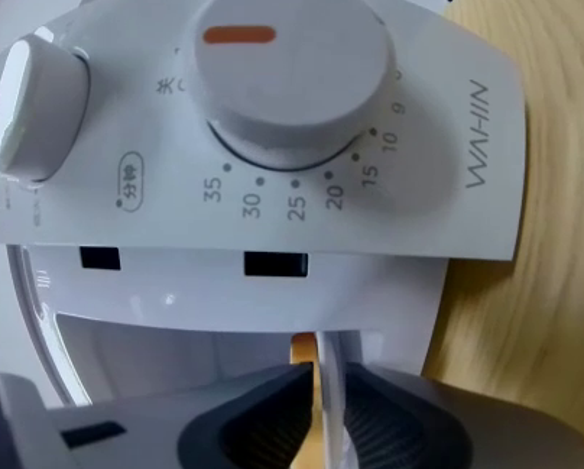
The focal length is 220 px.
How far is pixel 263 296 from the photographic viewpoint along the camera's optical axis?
8.8 cm

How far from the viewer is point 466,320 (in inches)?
3.49

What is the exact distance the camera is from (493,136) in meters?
0.049

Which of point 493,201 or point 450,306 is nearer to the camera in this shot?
point 493,201

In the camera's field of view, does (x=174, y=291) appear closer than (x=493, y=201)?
No

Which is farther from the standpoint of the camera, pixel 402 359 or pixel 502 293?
pixel 402 359

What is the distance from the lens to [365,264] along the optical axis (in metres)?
0.087

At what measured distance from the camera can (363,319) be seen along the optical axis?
9.1cm

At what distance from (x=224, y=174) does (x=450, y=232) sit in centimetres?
6.7

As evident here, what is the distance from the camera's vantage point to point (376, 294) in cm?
8.9

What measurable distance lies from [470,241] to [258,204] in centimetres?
6.3

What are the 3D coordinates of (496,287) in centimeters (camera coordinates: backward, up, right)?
(-7.3, -2.3, 9.4)

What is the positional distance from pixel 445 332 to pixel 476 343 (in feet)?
0.075

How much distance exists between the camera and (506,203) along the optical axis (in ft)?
0.172

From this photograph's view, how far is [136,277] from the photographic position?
0.086m

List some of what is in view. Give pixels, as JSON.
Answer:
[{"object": "control knobs", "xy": [292, 47]}]

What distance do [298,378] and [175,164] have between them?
0.095 metres

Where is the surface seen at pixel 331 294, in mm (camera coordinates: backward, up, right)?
(-89, -25, 16)
